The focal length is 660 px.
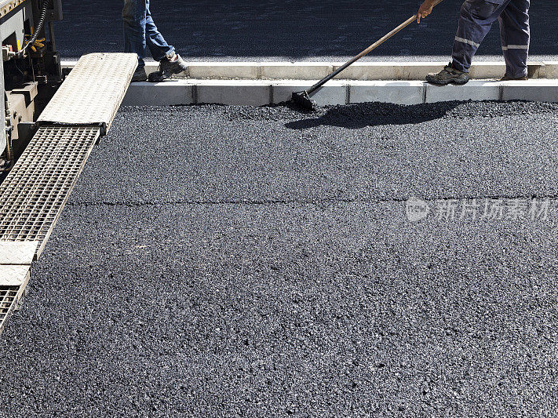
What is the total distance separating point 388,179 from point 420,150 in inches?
25.2

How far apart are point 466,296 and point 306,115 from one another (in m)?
2.98

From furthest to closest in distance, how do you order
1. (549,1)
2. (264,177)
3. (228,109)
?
(549,1)
(228,109)
(264,177)

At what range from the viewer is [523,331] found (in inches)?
127

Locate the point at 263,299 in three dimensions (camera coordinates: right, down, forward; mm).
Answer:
(-83, 477, 3464)

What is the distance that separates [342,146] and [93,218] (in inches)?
84.5

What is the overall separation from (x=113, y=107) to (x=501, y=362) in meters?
3.10

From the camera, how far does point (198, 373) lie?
2.94 m

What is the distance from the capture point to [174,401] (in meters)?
2.79

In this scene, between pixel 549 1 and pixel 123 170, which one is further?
pixel 549 1

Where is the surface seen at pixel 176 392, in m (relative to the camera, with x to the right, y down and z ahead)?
(-0.45, 0.80, 2.84)

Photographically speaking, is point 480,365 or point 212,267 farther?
point 212,267

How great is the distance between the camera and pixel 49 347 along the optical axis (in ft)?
10.1

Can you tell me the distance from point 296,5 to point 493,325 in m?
8.98

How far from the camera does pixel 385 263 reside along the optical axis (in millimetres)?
3794

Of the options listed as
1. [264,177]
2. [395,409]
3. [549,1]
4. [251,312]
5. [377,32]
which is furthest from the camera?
[549,1]

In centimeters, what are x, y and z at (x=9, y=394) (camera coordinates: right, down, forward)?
(-117, 81, 282)

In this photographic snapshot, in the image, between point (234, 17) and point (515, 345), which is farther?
point (234, 17)

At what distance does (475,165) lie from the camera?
505 centimetres

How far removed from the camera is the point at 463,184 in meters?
4.76

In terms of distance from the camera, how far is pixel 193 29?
31.5ft

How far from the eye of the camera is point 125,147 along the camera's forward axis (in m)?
5.36

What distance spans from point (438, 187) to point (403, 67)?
245cm
